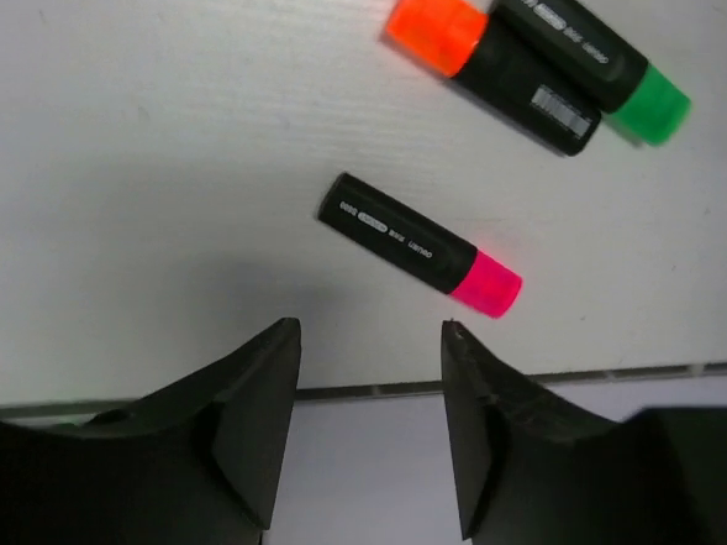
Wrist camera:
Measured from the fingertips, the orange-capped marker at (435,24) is 11.9 cm away.
